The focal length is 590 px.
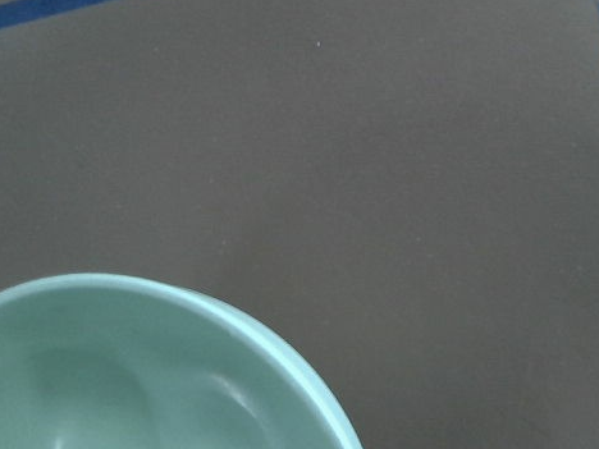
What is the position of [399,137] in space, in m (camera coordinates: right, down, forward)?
(0.035, -0.030, 0.204)

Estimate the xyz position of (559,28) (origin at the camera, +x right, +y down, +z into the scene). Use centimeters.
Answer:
(8.6, -6.5, 19.1)

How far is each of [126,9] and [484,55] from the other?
13.8cm

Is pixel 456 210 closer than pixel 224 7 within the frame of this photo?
Yes

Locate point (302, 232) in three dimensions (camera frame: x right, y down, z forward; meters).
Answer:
(0.001, 0.003, 0.213)

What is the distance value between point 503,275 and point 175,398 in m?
0.116

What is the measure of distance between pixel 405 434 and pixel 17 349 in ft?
0.423

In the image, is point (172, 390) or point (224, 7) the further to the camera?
point (224, 7)

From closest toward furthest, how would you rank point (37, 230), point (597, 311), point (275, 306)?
1. point (597, 311)
2. point (275, 306)
3. point (37, 230)

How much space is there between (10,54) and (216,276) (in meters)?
0.128

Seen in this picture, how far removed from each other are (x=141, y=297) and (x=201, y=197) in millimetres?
51

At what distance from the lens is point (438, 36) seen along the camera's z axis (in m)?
0.201

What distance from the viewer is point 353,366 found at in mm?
208

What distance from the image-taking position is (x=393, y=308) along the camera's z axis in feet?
0.671

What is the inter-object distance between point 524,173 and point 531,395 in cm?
7.3

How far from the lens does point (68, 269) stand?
0.780 feet

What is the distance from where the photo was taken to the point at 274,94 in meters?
0.217

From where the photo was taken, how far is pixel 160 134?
22.8cm

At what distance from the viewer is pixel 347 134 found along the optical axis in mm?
209

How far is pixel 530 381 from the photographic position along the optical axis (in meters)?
0.193

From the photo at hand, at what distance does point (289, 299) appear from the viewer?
0.703 ft

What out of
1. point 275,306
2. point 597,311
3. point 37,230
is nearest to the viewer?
point 597,311
